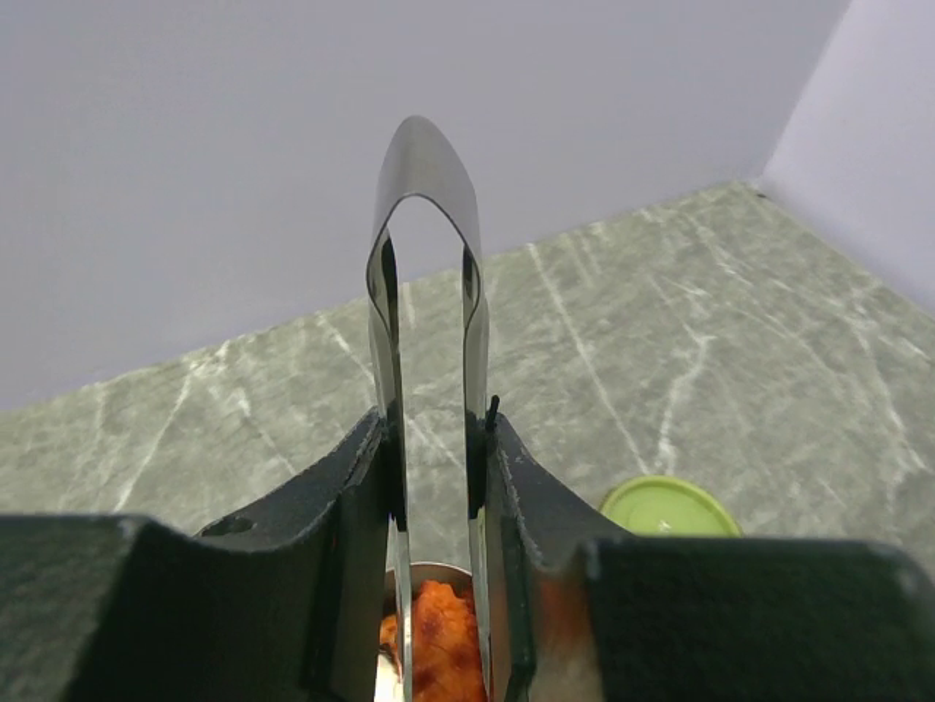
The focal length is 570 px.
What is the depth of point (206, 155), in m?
0.399
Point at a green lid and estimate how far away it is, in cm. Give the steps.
Pixel: (669, 508)
Endpoints: (601, 504), (722, 507)
Span in pixels = √((722 - 601)² + (507 - 504)²) = 121 px
Real span ≈ 9.0 cm
Depth = focal length · real span / span in pixels = 570 · 9.0 / 121 = 42.4 cm
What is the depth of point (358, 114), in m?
0.433
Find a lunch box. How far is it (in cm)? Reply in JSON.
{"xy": [433, 575], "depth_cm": 33.4}
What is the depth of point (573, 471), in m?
0.450
